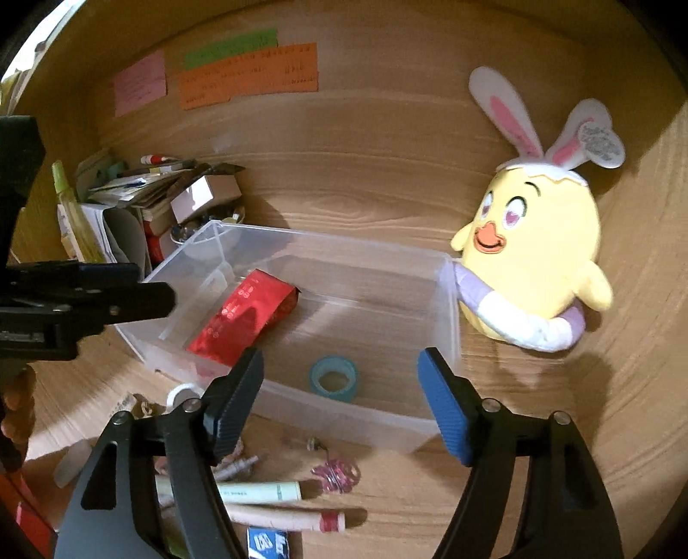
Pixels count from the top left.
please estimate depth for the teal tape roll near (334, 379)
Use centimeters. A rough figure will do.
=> Approximately 20 centimetres.
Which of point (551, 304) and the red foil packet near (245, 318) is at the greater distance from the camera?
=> The red foil packet near (245, 318).
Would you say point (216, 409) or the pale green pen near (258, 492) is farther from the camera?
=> The pale green pen near (258, 492).
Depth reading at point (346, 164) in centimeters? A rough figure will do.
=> Approximately 30 centimetres.
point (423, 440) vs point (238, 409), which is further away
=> Point (423, 440).
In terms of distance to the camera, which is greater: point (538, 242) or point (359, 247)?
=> Point (359, 247).
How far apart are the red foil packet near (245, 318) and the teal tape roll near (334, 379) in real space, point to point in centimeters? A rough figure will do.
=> Approximately 10 centimetres.
